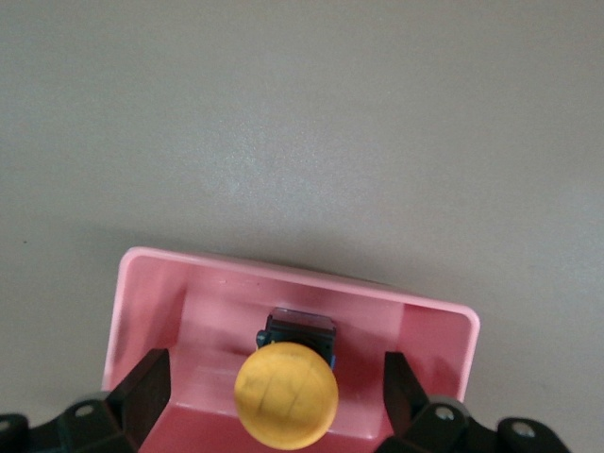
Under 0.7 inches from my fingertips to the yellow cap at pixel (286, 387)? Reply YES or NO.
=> NO
